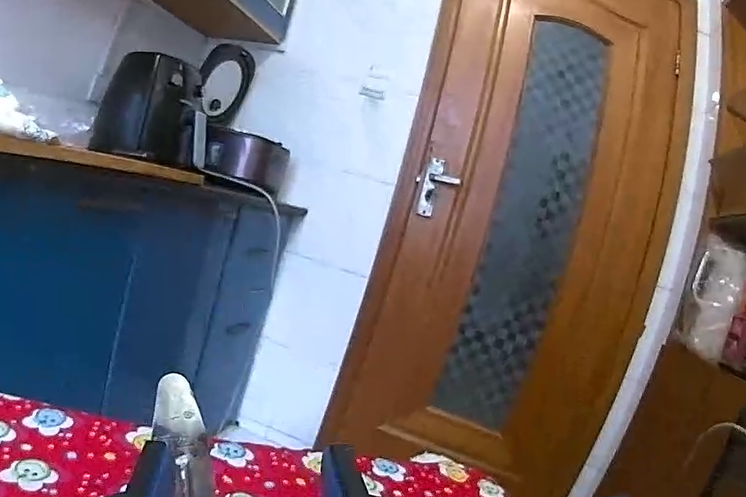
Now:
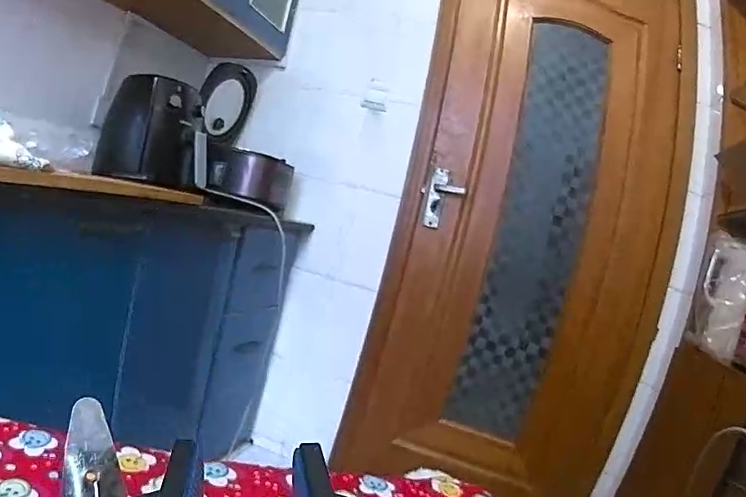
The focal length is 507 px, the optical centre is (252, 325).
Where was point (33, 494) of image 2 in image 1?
[52, 475]
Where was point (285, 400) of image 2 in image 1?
[274, 383]
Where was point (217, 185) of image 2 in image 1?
[213, 165]
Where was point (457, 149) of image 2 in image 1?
[453, 141]
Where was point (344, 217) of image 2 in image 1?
[338, 202]
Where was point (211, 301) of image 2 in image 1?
[205, 281]
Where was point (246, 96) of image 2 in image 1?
[244, 78]
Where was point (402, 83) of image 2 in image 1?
[402, 72]
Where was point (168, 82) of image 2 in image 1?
[169, 61]
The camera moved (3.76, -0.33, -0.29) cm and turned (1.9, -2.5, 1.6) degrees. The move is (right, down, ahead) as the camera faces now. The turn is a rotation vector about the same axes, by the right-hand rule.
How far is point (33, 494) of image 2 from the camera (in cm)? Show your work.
In image 1: (52, 475)
Lens distortion: too large to triangulate
Depth ≈ 33.5 cm
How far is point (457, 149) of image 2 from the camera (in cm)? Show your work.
In image 1: (453, 141)
Lens distortion: too large to triangulate
Depth ≈ 131.9 cm
